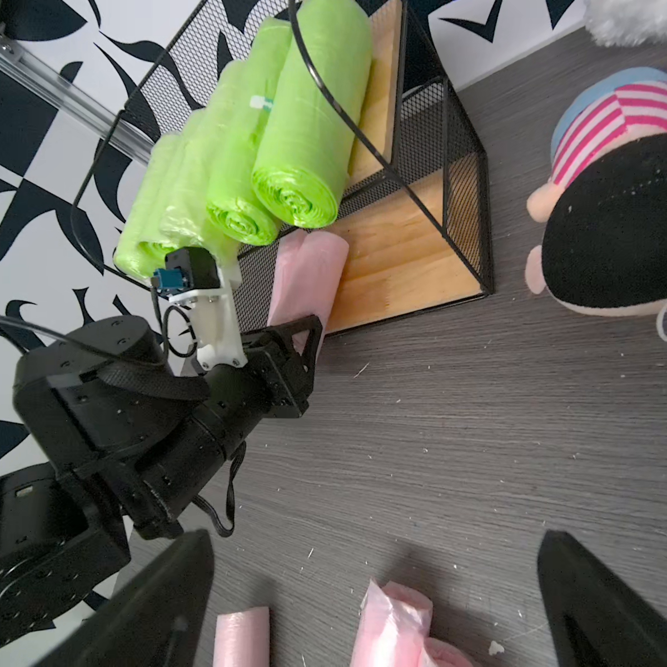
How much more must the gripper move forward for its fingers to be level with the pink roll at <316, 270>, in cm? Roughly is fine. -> roughly 34 cm
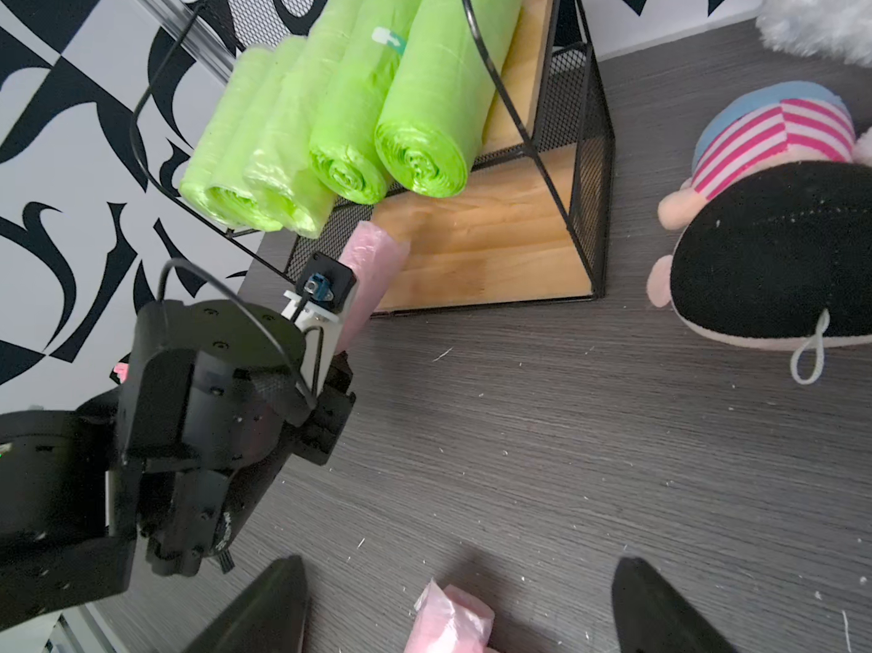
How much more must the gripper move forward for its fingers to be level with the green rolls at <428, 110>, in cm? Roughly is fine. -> roughly 15 cm
